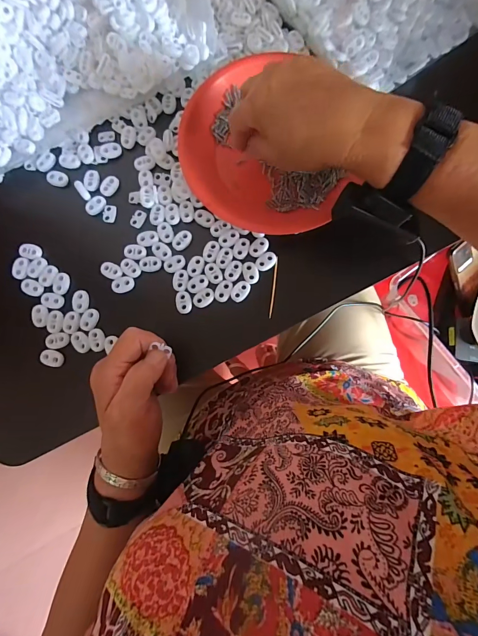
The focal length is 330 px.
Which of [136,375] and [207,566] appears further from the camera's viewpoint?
[136,375]

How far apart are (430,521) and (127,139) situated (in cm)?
41.4

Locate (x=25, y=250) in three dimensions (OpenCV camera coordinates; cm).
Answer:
(-22.1, -7.1, 34.3)

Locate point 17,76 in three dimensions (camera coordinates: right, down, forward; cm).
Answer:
(-22.7, -24.9, 33.6)

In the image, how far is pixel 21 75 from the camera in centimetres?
33.6

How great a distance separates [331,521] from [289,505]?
0.091 feet

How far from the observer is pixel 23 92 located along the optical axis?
338 millimetres

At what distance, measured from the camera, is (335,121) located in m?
0.23

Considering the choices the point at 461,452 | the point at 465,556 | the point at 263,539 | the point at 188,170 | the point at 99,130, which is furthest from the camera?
the point at 99,130

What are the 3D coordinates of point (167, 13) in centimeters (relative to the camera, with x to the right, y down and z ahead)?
(-7.2, -30.9, 32.8)

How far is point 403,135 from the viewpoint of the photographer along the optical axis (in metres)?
0.21

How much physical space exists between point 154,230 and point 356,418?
26.2 cm

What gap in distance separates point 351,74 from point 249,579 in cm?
44.5

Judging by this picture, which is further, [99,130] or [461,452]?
[99,130]

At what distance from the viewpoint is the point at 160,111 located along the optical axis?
1.178 feet

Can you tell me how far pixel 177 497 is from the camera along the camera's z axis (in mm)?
263

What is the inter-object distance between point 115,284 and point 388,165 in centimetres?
26.6

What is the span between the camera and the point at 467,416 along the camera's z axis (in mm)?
256

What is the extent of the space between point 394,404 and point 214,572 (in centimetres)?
25.3

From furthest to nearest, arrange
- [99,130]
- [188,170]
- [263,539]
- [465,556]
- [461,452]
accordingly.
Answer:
1. [99,130]
2. [188,170]
3. [461,452]
4. [263,539]
5. [465,556]

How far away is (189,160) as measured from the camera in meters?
0.33

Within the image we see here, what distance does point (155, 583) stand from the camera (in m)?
0.20

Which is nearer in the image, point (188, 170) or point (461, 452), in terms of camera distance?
point (461, 452)
